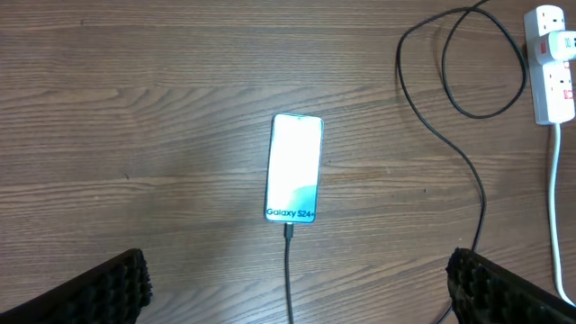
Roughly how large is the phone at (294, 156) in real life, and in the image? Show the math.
True span ~ 15.8 cm
Endpoints: (289, 222), (298, 115)
Span in the image = sqrt((298 - 289)**2 + (222 - 115)**2) = 107 px
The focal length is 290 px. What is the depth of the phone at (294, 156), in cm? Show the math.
Distance from the camera = focal length * true span / span in the image = 290 * 15.8 / 107 = 42.8 cm
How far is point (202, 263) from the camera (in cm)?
41.2
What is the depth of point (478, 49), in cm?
51.2
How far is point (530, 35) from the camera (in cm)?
52.2
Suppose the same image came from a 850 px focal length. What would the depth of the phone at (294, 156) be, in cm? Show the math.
Distance from the camera = focal length * true span / span in the image = 850 * 15.8 / 107 = 125.5 cm
